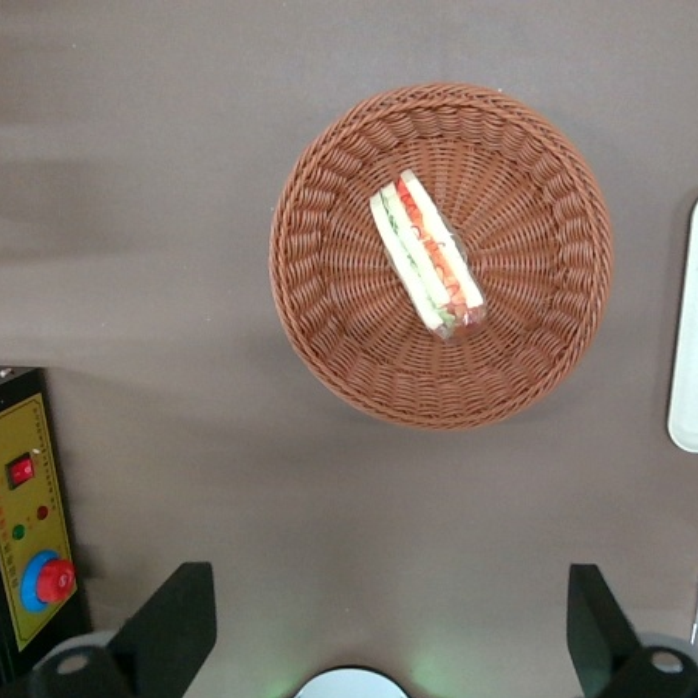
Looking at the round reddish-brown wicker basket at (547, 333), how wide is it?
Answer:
28.9 centimetres
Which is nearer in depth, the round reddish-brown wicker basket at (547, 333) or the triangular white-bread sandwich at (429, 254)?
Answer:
The triangular white-bread sandwich
